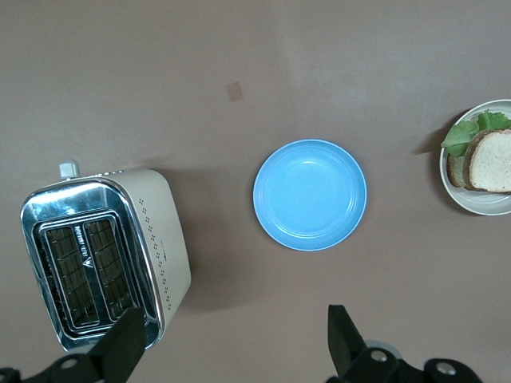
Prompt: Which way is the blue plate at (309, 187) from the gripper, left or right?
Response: I'm going with right.

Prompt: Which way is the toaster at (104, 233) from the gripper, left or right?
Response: I'm going with left.

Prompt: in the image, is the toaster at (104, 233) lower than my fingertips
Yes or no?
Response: No.

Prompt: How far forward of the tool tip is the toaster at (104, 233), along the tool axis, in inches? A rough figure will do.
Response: I'd say 10 inches.

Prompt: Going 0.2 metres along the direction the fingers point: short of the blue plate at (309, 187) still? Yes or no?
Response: yes

